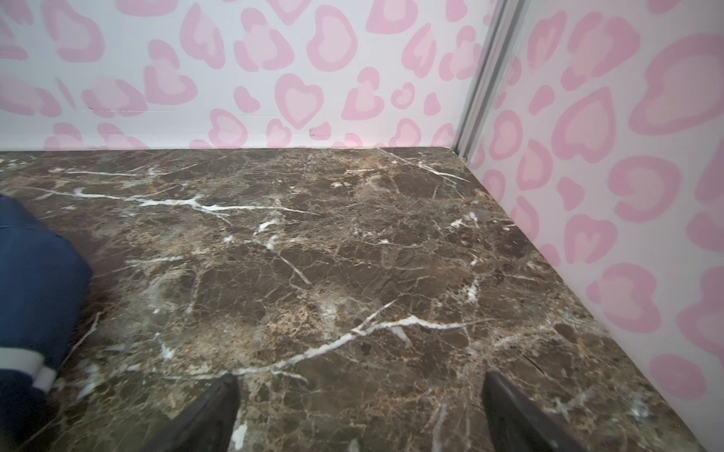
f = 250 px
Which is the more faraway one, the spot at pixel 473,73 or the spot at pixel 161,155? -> The farther one is the spot at pixel 473,73.
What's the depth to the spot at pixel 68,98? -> About 34.2 cm.
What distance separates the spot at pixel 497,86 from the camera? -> Close to 40.6 cm.
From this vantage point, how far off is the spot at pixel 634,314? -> Its depth is about 25.2 cm.
